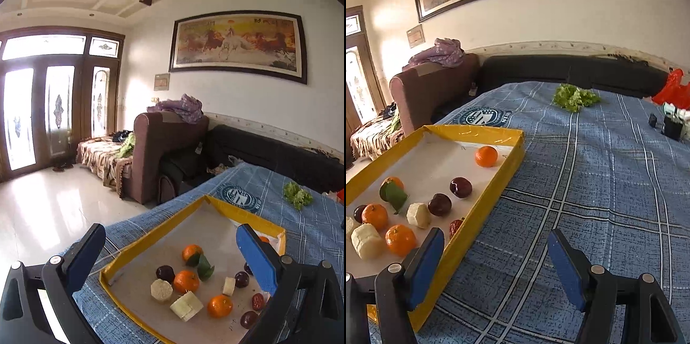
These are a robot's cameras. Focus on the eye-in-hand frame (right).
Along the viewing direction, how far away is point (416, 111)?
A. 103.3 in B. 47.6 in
B.
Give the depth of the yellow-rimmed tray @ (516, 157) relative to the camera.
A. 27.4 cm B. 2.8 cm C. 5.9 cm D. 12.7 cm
A.
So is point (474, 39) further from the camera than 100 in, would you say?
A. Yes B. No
B.
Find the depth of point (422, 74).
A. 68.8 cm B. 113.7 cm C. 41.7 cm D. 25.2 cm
B.
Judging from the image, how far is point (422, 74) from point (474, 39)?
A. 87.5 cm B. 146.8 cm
A.
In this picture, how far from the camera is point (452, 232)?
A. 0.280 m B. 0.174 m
B.
